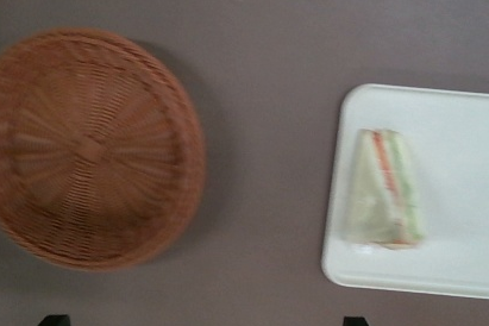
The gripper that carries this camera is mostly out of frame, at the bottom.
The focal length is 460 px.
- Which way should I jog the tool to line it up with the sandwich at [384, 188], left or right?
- right
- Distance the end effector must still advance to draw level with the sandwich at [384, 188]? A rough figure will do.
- around 38 centimetres
